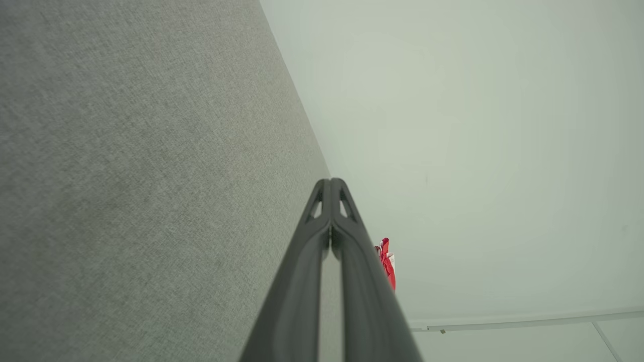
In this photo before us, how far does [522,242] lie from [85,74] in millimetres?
1022

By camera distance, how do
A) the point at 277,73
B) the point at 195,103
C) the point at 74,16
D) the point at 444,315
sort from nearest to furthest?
the point at 74,16 < the point at 195,103 < the point at 277,73 < the point at 444,315

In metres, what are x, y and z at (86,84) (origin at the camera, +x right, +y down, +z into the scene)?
(-0.116, -0.043, 0.114)

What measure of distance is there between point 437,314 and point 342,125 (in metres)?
0.97

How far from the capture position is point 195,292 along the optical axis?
0.519 ft

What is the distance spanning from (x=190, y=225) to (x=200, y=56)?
132mm

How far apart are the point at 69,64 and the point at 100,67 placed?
0.01m

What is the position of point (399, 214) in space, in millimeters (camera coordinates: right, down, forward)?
(237, 133, 761)

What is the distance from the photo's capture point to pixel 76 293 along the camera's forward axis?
10.2 cm

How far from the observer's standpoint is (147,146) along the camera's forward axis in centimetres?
13.9

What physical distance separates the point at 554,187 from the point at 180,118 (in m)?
0.86

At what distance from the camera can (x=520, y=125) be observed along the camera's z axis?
0.55 m

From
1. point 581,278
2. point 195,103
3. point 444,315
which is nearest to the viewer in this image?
point 195,103

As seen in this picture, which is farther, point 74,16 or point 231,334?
point 231,334

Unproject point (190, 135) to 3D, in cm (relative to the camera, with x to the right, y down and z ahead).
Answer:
(-9.2, -2.5, 16.9)

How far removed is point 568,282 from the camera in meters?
0.84

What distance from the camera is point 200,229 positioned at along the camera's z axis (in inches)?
6.57

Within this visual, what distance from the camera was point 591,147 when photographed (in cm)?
55.5

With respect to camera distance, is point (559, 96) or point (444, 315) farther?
point (444, 315)

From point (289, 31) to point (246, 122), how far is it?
1.186 ft

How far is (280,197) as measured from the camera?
271 millimetres

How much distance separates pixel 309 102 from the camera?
587 mm
